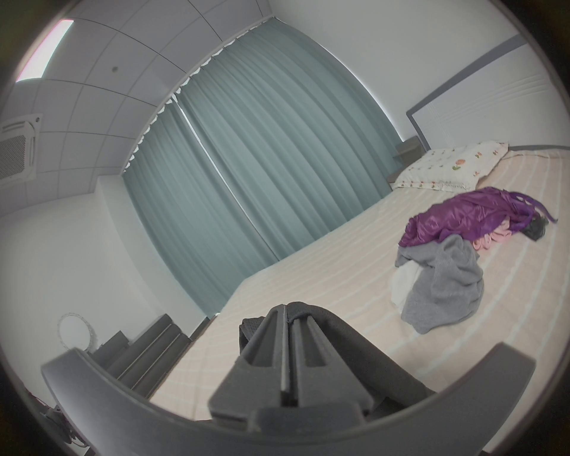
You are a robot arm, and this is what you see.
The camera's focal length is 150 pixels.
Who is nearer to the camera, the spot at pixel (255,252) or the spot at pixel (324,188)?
spot at pixel (324,188)
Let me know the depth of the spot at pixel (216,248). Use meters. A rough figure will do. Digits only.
1.7
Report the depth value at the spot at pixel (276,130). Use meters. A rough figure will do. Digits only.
1.3
